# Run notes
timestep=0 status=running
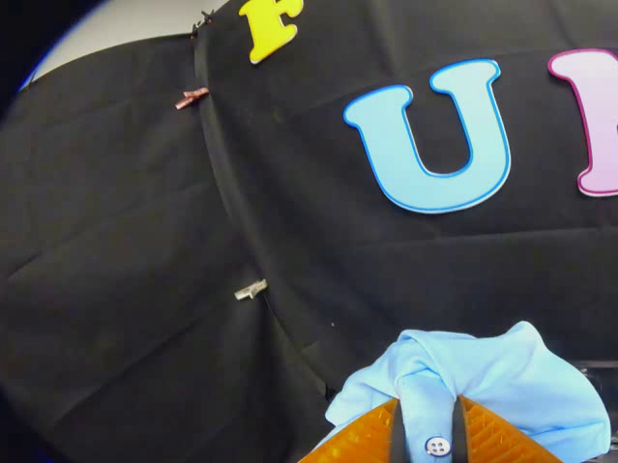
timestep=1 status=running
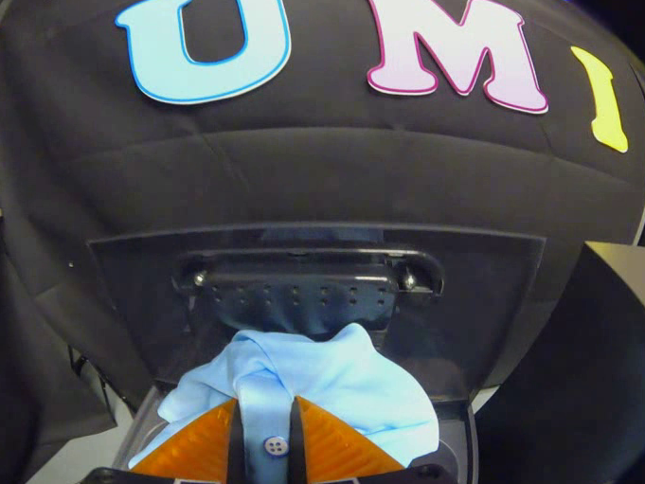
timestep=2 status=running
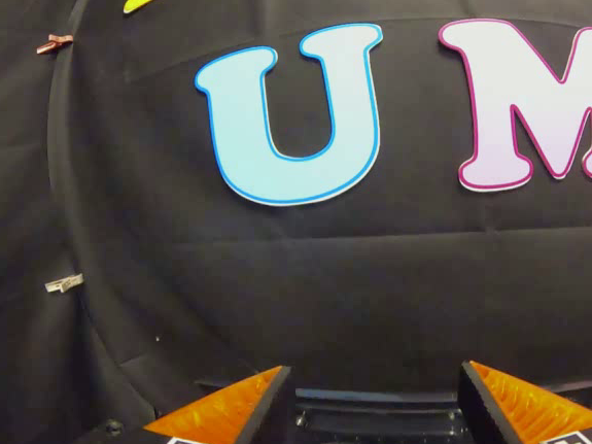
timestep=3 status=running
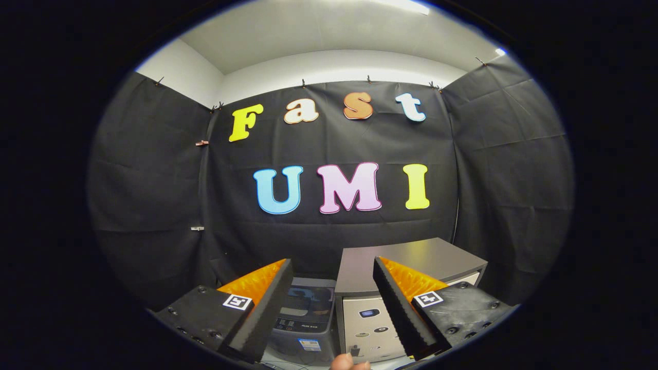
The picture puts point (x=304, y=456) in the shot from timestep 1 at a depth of 0.08m.
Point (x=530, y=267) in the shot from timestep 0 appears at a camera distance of 0.49m.
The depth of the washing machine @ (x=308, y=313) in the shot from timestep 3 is 0.21m.
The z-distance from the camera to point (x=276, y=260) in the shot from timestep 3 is 0.43m.
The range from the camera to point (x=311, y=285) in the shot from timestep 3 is 0.28m.
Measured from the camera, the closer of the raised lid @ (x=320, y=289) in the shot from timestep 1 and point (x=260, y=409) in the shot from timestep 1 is point (x=260, y=409) in the shot from timestep 1.
